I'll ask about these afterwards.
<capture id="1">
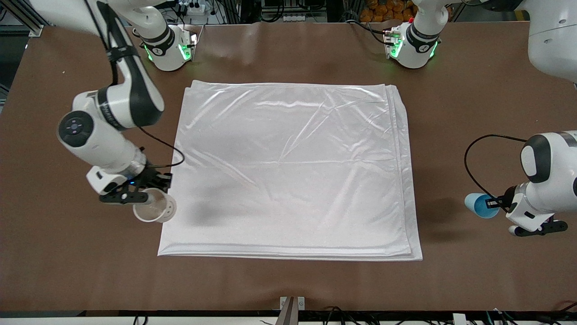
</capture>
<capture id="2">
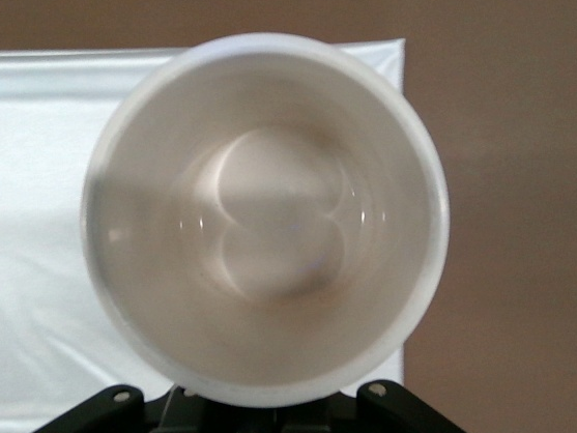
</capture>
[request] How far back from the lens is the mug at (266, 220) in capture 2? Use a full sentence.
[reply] The z-distance from the camera to the mug at (266, 220) in capture 2 is 16.7 cm.
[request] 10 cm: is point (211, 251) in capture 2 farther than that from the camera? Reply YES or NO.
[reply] YES
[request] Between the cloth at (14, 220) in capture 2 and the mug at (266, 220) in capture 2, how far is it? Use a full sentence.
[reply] The cloth at (14, 220) in capture 2 lies at a distance from the mug at (266, 220) in capture 2 of about 23.6 cm.
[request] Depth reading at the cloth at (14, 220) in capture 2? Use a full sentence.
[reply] From the lens, the cloth at (14, 220) in capture 2 is about 29.7 cm away.
